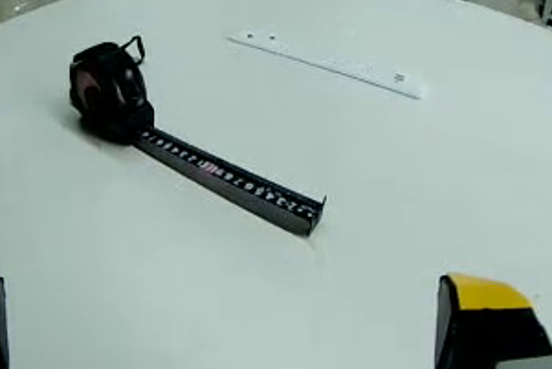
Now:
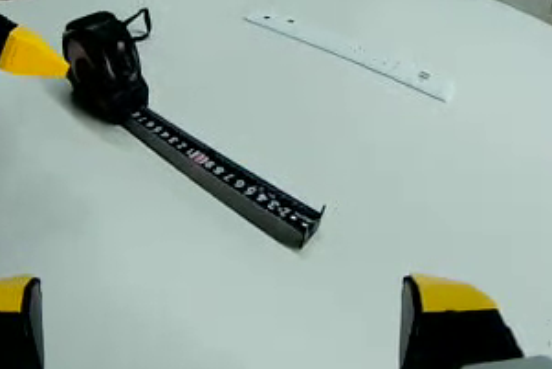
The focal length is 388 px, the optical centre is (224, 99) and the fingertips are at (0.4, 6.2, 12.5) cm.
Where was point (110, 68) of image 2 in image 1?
[121, 95]
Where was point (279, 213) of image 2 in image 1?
[287, 208]
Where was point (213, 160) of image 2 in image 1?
[222, 168]
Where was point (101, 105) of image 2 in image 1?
[113, 128]
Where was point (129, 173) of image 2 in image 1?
[140, 186]
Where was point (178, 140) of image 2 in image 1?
[188, 154]
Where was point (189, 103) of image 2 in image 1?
[185, 118]
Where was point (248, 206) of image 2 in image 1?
[259, 204]
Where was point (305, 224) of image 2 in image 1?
[310, 215]
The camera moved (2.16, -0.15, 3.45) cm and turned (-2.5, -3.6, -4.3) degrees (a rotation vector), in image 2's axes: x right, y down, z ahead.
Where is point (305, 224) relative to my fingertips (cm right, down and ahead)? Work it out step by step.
Same point in image 1: (310, 215)
Lens distortion: small
Corrected for the turn = (310, 215) rotated by (2.5, 3.6, 4.3) degrees = (326, 205)
Disparity in x = 326 - 305 = 21 px
Pixels from centre = 326 - 224 = 102 px
Depth = (focal length * move right - pixels from centre * move ahead) / disparity = (388 * 2.16 - 102 * 3.45) / 21 = (838.08 - 351.9) / 21 = 486.18 / 21 = 23.2 cm
Right of the camera ~ 5.1 cm
Down from the camera ~ 7.8 cm
From the fingertips = (right, down, depth) - fingertips = (5.1, 7.8, 23.2) - (0.4, 6.2, 12.5) = (4.7, 1.6, 10.7) cm
Between the fingers? no
